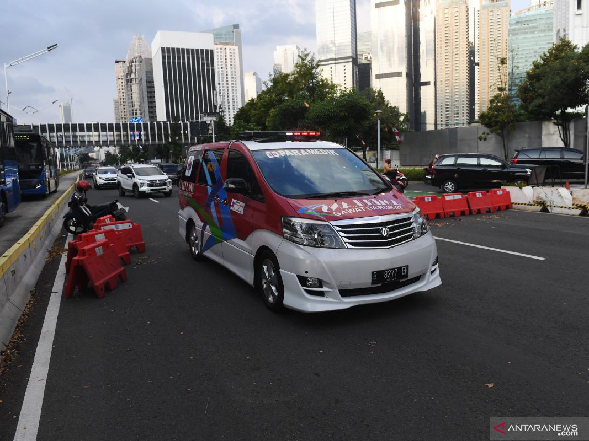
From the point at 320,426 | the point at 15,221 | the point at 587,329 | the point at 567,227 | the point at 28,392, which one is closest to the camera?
the point at 320,426

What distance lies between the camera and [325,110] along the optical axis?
1350 inches

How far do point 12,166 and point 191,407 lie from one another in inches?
568

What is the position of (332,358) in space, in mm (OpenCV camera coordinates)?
(333, 1206, 4360)

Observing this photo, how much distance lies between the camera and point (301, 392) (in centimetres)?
376

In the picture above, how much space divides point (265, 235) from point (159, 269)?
3122mm

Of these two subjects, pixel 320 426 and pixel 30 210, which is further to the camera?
pixel 30 210

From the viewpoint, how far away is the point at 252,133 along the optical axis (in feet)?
23.4

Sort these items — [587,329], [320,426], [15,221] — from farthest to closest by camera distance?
1. [15,221]
2. [587,329]
3. [320,426]

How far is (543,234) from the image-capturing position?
1012cm

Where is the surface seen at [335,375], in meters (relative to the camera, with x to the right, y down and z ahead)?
(0.33, 1.25, 4.02)

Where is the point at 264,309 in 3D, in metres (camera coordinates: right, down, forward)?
(-0.35, 1.03, 5.75)

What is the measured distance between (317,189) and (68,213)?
895 centimetres

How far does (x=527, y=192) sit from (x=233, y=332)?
1185cm

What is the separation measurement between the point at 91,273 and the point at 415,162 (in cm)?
3368

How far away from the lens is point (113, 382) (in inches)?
158

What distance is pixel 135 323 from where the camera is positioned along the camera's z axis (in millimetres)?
5450

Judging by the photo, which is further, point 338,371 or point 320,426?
point 338,371

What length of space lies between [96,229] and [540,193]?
11501mm

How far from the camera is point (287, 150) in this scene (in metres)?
6.44

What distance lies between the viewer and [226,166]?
701 cm

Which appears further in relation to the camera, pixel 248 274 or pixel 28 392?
pixel 248 274

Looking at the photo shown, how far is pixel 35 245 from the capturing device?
27.9ft
